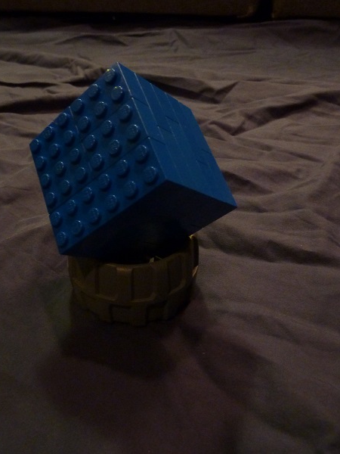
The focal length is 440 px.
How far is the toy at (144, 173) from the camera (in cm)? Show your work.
Opposite edges: (109, 68), (190, 236)
Physical size ~ 7.1 cm
Apparent size = sqrt((190 - 109)**2 + (236 - 68)**2) = 187 px
Distance from the camera = focal length * physical size / apparent size = 440 * 7.1 / 187 = 16.7 cm
